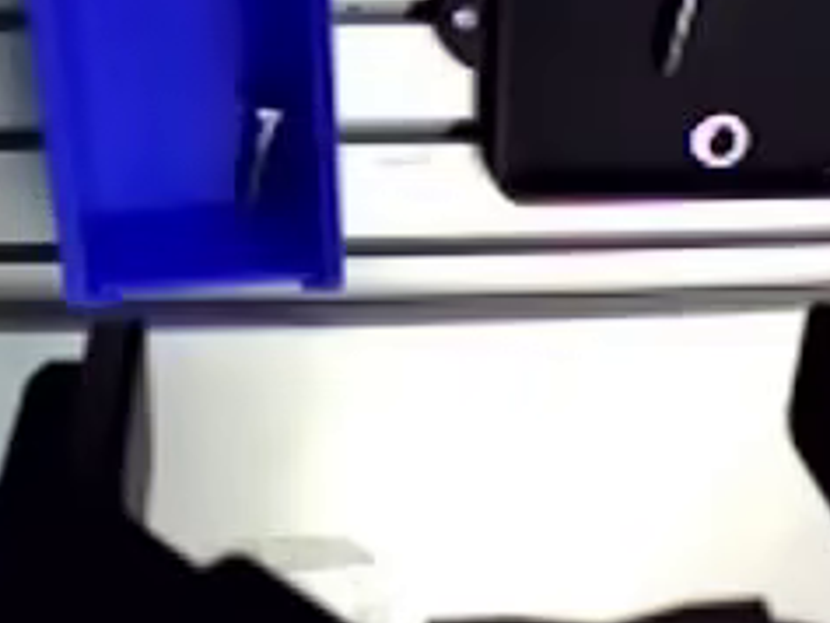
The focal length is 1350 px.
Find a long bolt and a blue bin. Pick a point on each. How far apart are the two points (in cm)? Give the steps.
Long bolt: pixel (681, 8), depth ≈ 51.4 cm
Blue bin: pixel (162, 8), depth ≈ 52.2 cm
Gap in the image plane ≈ 20.6 cm
Depth gap = 52.2 − 51.4 = 0.8 cm
Distance = √(gap in the image plane² + depth gap²) = √(20.6² + 0.8²) = 20.6 cm
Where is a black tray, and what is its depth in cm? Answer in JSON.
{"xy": [586, 113], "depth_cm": 53.6}
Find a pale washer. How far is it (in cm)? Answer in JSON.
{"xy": [716, 141], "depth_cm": 54.0}
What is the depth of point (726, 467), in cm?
59.0
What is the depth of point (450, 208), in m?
0.554
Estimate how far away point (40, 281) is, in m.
0.565
